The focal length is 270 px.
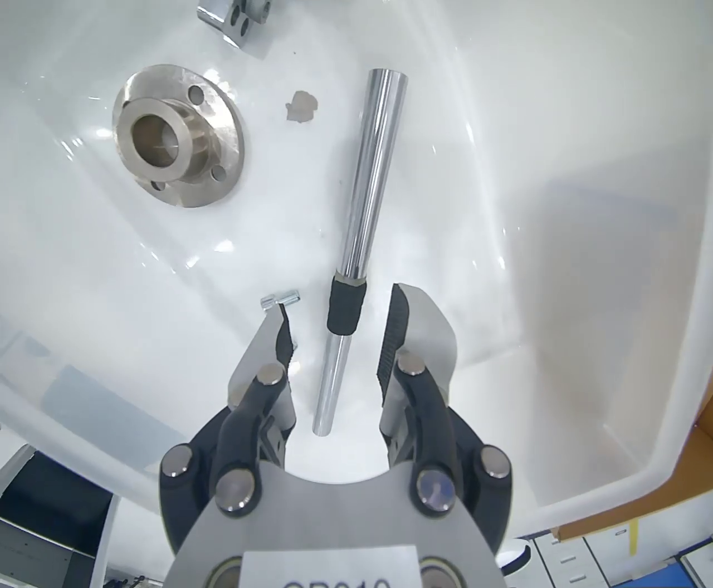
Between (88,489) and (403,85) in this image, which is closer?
(403,85)

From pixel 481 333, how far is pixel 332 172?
148 mm

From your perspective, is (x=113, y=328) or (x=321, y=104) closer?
(x=321, y=104)

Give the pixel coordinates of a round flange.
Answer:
(179, 150)

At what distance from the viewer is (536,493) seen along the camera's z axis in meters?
0.14

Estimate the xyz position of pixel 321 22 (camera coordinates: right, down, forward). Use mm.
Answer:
(-10, -112, 103)

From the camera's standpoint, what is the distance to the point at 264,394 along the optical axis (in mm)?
80

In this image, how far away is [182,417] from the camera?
223 mm

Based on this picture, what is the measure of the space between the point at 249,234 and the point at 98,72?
0.321ft

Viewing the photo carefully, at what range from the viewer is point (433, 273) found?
0.16 m

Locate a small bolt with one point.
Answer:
(281,300)

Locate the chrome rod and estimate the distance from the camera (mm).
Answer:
(374, 167), 123 mm

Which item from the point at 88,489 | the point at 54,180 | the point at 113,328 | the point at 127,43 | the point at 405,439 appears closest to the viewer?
the point at 405,439

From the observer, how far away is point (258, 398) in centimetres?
7.9

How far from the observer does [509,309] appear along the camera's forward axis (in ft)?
0.57

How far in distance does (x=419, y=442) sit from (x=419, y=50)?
149 mm

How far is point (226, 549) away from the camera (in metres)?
0.05

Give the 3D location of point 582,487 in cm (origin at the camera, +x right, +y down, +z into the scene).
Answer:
(12.3, 9.9, 12.6)

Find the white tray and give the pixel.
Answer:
(612,279)

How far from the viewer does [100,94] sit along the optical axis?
0.11 meters

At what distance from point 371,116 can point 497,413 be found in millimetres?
199
